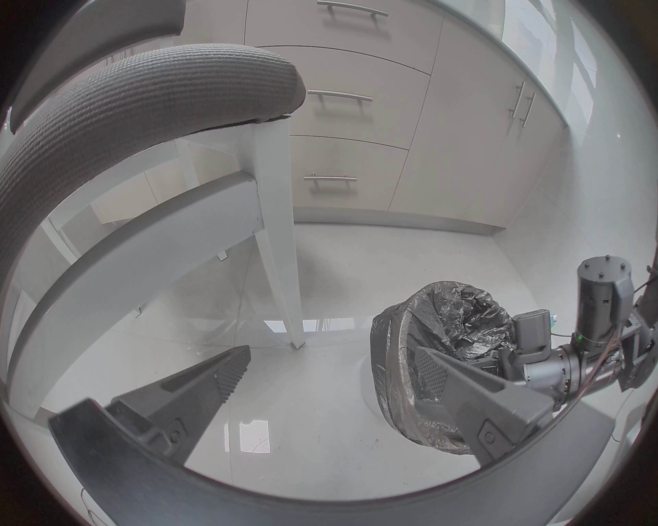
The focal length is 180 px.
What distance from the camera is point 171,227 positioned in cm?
6.5

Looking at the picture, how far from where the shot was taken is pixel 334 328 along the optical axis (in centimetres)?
42.8

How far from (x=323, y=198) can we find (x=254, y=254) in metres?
0.291

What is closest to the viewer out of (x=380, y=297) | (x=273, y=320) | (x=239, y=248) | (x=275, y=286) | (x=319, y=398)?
(x=275, y=286)

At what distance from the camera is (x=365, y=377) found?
1.160ft

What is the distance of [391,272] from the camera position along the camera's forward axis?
1.867 feet

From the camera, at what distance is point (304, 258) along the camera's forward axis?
22.44 inches

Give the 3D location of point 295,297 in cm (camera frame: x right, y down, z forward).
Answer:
(-4.1, 4.1, 21.5)

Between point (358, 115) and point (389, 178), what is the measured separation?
0.215m

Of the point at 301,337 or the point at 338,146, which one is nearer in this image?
the point at 301,337

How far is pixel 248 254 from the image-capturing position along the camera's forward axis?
554 millimetres

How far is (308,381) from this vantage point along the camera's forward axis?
0.338 meters

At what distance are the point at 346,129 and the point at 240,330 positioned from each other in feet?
1.894

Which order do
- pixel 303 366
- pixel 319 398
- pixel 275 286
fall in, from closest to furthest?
pixel 275 286 → pixel 319 398 → pixel 303 366

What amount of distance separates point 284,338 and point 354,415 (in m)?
0.232

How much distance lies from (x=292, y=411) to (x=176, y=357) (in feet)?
1.006

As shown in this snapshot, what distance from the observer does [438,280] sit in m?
0.567

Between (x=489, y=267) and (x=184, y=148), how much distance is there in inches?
45.49

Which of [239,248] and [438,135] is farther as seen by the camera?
[239,248]

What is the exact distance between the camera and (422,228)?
2.498 ft

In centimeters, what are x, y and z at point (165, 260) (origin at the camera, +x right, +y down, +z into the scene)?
(-8.4, -0.2, 7.1)

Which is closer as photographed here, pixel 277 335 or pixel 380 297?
pixel 277 335

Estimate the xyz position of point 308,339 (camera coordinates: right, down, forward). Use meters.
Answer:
(-0.047, 0.178, 0.402)
